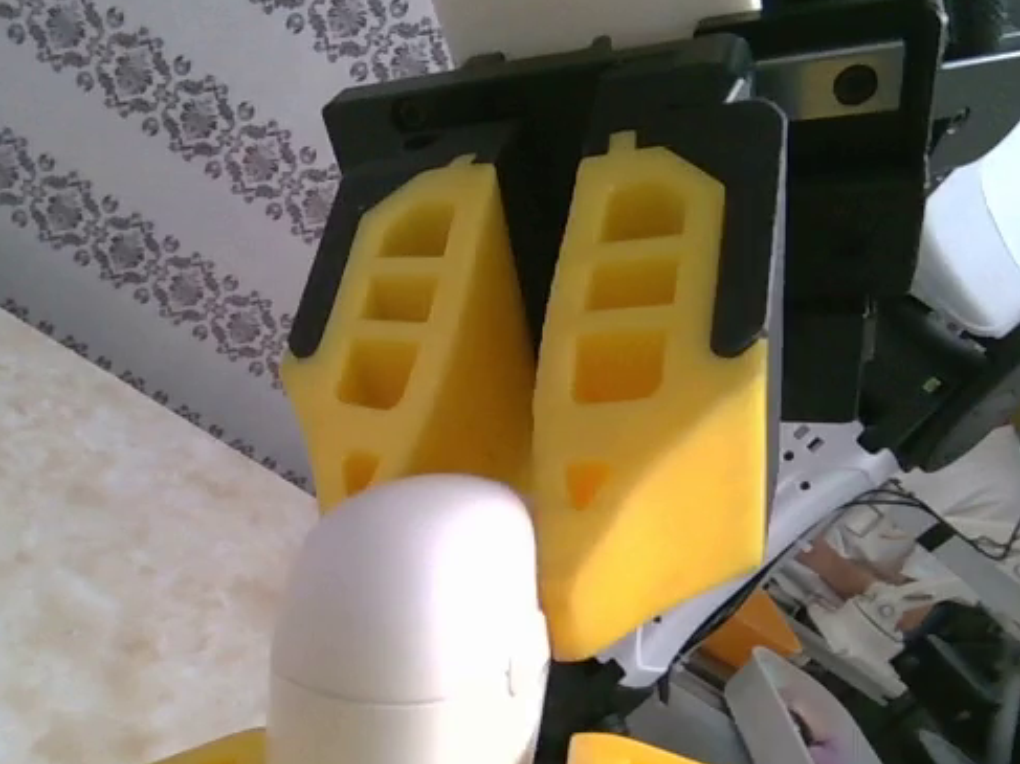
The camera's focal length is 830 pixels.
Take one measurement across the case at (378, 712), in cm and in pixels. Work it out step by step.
Physical size ≈ 2.7 cm
Opposite edges: (268, 706), (538, 721)
Apparent size = √((538 − 268)² + (721 − 706)²) = 270 px
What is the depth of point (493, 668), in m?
0.074
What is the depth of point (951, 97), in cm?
20.4
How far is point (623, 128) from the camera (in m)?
0.112
